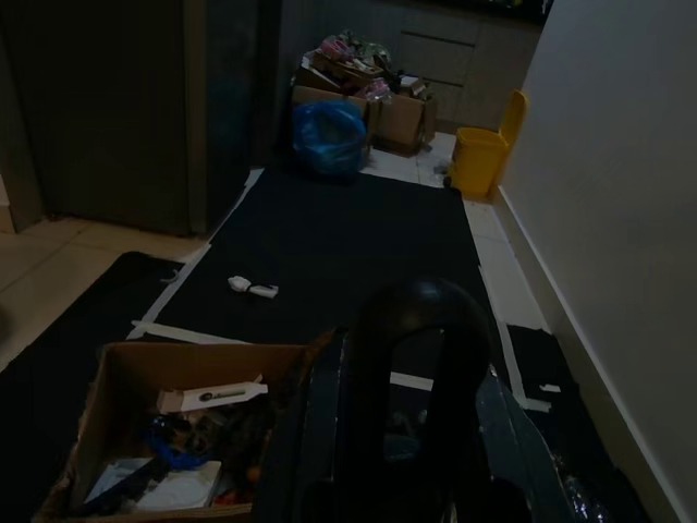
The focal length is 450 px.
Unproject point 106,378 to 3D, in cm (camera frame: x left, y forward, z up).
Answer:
(41.0, 73.7, -20.4)

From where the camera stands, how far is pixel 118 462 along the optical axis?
2.441 feet

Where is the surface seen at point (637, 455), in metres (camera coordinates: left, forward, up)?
(-0.565, 0.866, -0.393)

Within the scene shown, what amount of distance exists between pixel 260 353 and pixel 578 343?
2.714ft

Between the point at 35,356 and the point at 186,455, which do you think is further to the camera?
the point at 35,356

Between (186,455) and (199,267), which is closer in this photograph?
(186,455)

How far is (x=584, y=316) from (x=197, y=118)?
1152 mm

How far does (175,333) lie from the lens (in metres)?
1.033

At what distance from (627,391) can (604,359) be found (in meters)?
0.111

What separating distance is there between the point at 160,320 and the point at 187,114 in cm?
53.9

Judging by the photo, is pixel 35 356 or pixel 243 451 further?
pixel 35 356

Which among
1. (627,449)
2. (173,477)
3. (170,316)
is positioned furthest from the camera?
(170,316)

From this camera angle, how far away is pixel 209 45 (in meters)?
1.112

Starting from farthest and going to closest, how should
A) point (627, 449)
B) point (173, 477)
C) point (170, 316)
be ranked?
point (170, 316), point (627, 449), point (173, 477)

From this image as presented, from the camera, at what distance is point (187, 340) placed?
1022 mm

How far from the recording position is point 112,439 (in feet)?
2.530

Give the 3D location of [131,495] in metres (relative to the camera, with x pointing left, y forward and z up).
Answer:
(0.334, 0.668, -0.363)

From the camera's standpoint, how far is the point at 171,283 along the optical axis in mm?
1185

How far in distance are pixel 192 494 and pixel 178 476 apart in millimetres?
42

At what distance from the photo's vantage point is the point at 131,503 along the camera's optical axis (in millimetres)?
664

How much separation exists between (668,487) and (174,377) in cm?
91.5

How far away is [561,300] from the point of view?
4.203 feet

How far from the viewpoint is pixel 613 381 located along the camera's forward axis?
99.9 cm
